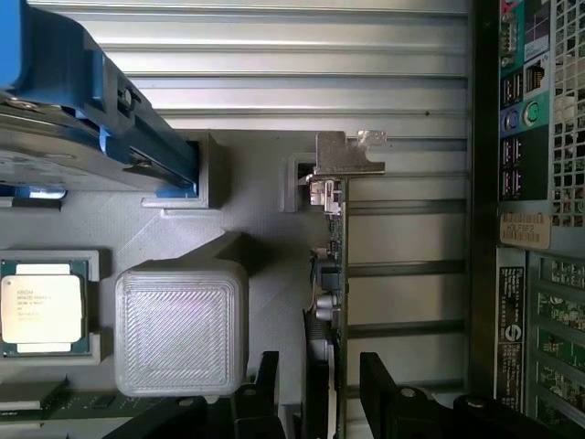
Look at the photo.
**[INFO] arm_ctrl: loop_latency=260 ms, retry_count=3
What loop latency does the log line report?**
The log line reports a loop latency of 260 ms.

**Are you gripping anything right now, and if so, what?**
I don't appear to be gripping anything firmly, but my fingers are on either side of an upright circuit card.

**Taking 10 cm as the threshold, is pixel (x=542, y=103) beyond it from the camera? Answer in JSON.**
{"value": true}

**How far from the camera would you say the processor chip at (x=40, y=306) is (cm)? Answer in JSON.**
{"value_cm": 19.4}

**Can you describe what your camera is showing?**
I see computer parts set in a grey fixture on a ribbed metal surface, with the back of a computer case on the right and black gripper fingers at the bottom.

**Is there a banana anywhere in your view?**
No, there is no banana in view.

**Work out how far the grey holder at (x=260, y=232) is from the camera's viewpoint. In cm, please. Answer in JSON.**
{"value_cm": 21.8}

